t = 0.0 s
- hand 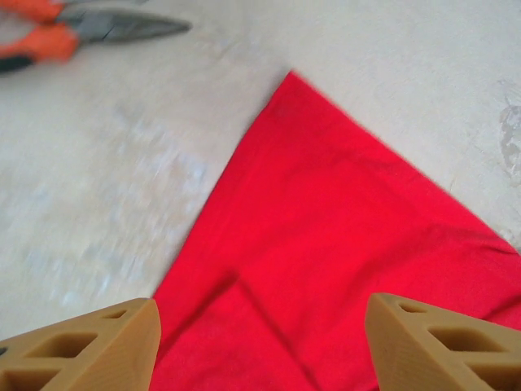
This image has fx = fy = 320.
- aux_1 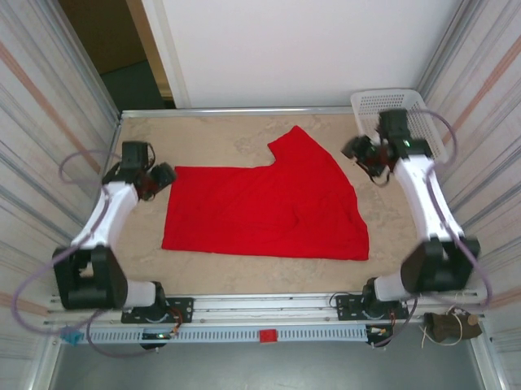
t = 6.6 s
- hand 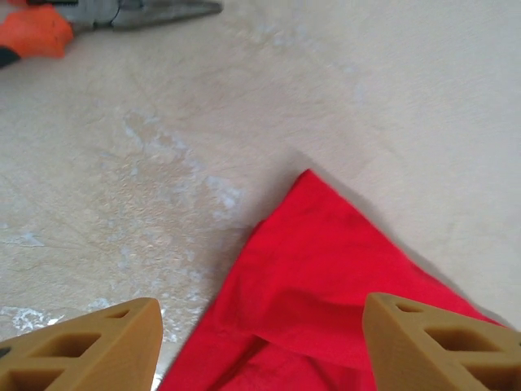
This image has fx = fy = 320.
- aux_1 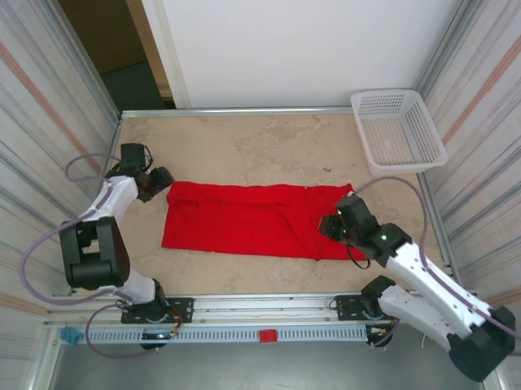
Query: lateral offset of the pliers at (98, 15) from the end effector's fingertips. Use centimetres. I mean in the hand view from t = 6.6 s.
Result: 7.3 left
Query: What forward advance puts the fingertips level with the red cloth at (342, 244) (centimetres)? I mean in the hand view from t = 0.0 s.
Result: 13.5
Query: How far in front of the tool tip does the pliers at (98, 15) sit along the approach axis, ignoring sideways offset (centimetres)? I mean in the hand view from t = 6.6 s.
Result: 9.2
